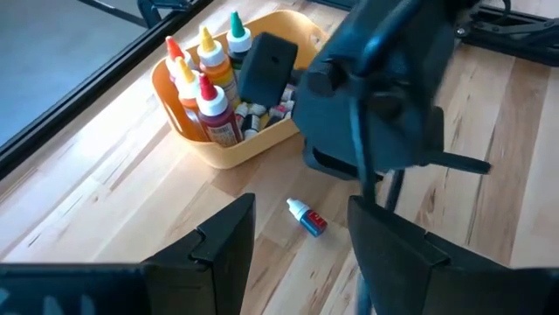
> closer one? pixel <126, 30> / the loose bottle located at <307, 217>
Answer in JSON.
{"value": "loose bottle located at <307, 217>"}
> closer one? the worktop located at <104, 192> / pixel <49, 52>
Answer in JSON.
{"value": "worktop located at <104, 192>"}
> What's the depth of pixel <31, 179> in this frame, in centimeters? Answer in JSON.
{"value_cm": 36}
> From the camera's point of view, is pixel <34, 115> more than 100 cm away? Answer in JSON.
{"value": true}
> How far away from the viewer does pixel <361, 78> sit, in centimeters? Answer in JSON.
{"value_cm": 11}
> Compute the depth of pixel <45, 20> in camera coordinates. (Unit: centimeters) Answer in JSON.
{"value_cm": 234}
